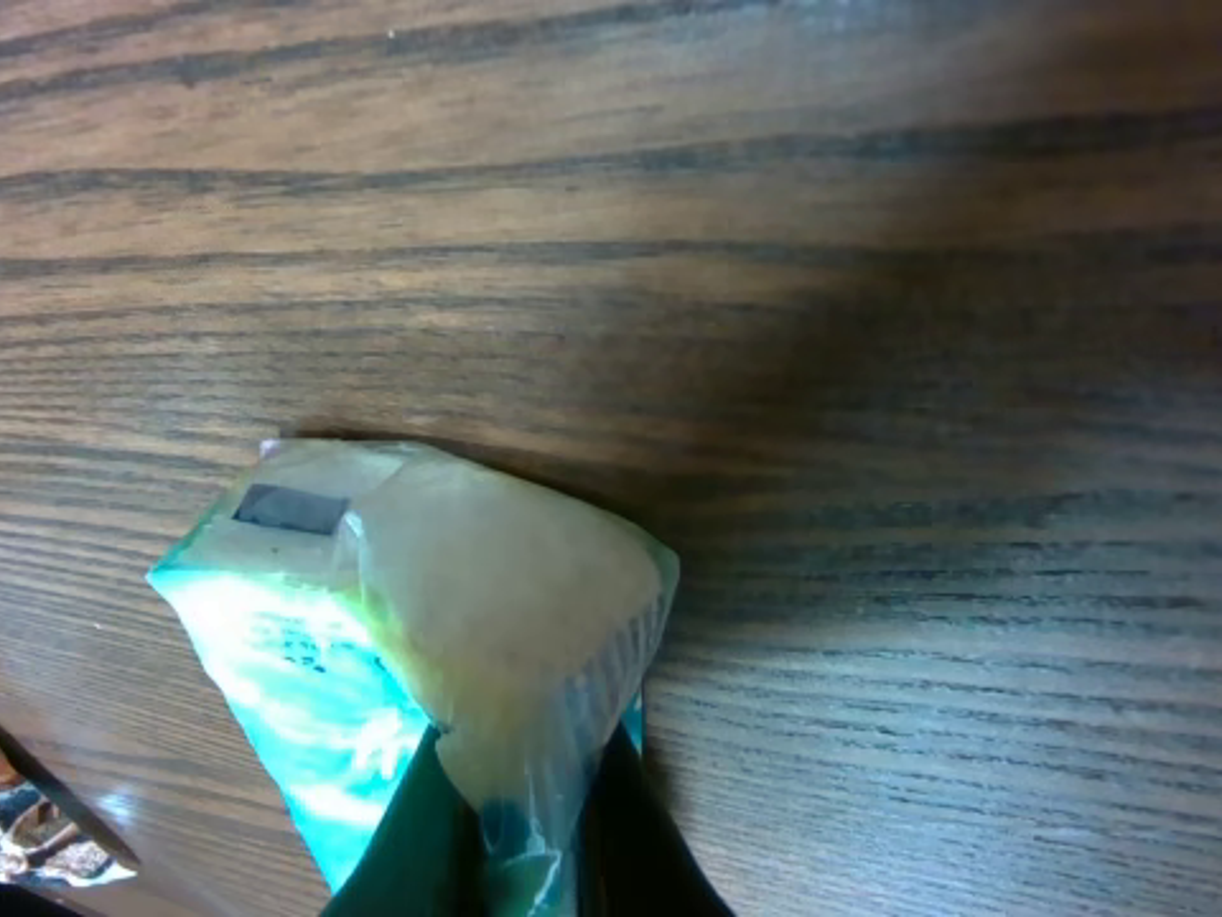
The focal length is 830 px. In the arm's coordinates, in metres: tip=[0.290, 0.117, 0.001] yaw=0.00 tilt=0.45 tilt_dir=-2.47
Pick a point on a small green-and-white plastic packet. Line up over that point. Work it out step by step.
Small green-and-white plastic packet: pixel (426, 625)
Going straight down, the gripper lands at: (592, 673)
Error right in the picture ~ -0.011 m
Error up in the picture ~ 0.026 m
Picture right, in the arm's axes = (cos(yaw), sin(yaw)) = (cos(0.00), sin(0.00)) = (1.000, 0.000)
Picture up, in the arm's axes = (-sin(yaw), cos(yaw)) = (0.000, 1.000)
Move = error right * picture right + error up * picture up = -0.011 * (1.000, 0.000) + 0.026 * (0.000, 1.000) = (-0.011, 0.026) m
Goal = tip + move = (0.290, 0.117) + (-0.011, 0.026) = (0.279, 0.143) m
Distance to move = sqrt((-0.011)**2 + 0.026**2) = 0.028 m
Lined up to begin with (within 0.02 m)? 0.028 >= 0.02, so no
